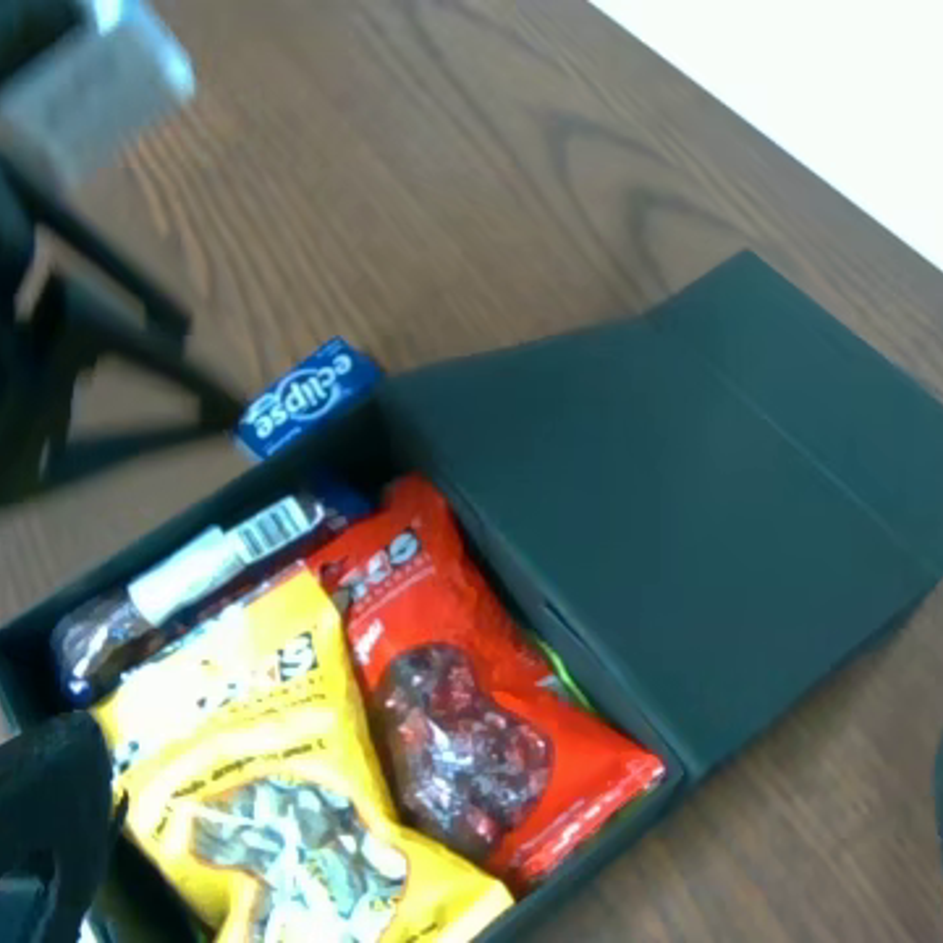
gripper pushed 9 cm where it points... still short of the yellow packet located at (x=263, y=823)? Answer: yes
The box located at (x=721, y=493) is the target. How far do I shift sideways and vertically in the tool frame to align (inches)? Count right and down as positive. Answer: 3.7, 3.9
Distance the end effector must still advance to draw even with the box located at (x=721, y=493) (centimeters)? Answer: 27.5
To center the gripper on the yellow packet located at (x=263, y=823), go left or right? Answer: left
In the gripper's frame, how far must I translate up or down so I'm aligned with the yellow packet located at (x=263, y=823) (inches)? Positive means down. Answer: 6.5
